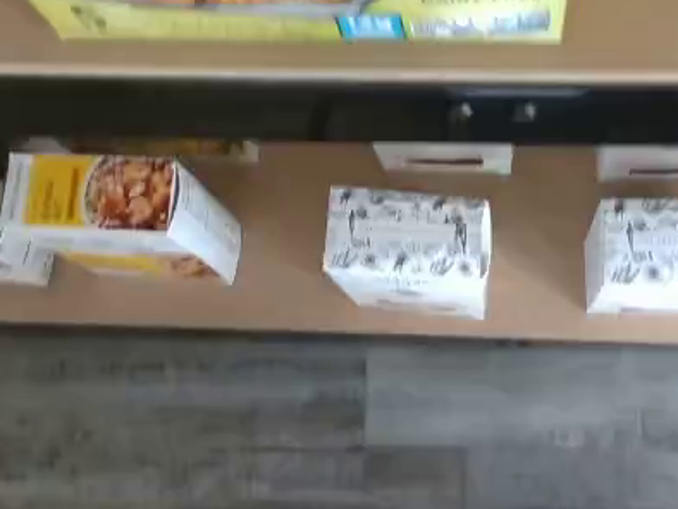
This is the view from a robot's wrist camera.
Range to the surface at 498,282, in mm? about 951 mm
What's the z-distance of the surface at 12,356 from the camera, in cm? about 109.5 cm
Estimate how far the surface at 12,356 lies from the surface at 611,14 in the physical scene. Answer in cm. about 91.0 cm
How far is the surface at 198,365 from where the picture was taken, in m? about 1.061 m
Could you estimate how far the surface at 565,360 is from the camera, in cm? about 100.0 cm
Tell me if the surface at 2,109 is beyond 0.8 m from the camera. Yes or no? no
